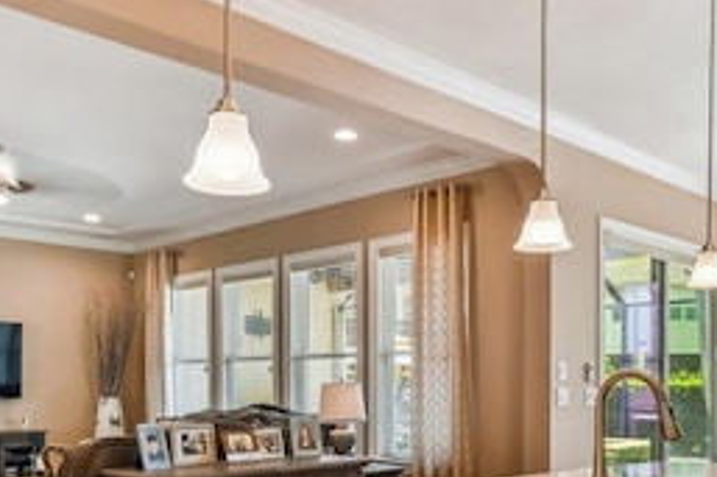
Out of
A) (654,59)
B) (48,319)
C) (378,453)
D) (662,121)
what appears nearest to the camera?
(654,59)

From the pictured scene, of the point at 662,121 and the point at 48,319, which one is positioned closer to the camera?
the point at 662,121

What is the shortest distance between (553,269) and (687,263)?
2.10 metres

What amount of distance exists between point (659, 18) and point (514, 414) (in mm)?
2559

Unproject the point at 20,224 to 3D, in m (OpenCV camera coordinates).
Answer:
(-3.55, -0.12, 8.56)

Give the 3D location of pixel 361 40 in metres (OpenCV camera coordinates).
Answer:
(0.01, -0.90, 3.96)

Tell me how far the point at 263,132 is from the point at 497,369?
2.20m

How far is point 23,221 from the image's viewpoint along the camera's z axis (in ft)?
28.0

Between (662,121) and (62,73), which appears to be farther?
(662,121)

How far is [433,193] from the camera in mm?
5932

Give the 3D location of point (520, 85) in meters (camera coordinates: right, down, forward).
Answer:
(0.88, -0.81, 4.67)

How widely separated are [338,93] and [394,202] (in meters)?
2.67

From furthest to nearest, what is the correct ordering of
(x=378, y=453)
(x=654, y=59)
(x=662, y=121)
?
(x=378, y=453) > (x=662, y=121) > (x=654, y=59)

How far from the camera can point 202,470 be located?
4480mm

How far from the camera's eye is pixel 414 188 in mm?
6347

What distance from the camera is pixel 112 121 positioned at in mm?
5265

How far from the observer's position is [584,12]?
12.5 ft

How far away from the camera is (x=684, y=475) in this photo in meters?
3.02

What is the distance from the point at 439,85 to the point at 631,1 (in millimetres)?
1063

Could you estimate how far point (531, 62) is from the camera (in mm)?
4358

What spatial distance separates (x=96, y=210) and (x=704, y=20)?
586cm

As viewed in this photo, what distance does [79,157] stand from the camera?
6.08 m
